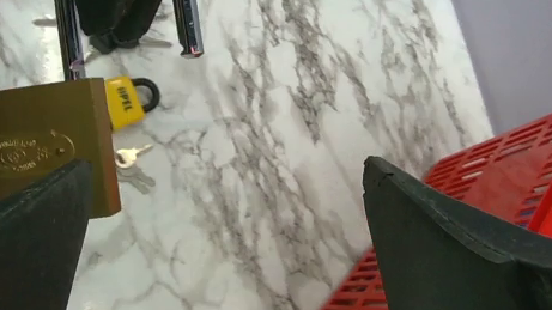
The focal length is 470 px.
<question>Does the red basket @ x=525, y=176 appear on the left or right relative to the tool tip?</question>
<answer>right</answer>
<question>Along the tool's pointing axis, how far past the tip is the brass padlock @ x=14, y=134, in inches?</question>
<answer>0.5</answer>
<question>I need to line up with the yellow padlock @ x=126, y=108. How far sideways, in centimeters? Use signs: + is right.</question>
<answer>-9.7</answer>
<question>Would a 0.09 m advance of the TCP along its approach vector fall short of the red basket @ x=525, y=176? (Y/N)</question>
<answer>Y</answer>
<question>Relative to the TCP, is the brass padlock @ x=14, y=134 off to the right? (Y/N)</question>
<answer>N</answer>
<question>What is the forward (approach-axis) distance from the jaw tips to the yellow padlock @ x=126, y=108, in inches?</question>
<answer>7.3</answer>
